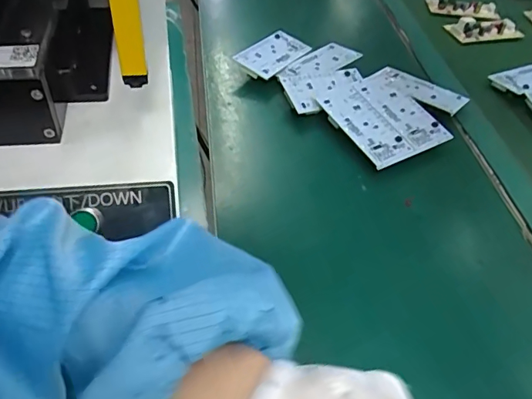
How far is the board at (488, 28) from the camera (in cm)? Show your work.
Opposite edges: (442, 26), (524, 36)
Physical size ≈ 13.0 cm
Size in the image = √((524 - 442)² + (36 - 26)²) = 83 px
Focal length ≈ 470 px
Distance = focal length · physical size / size in the image = 470 · 13.0 / 83 = 73.6 cm
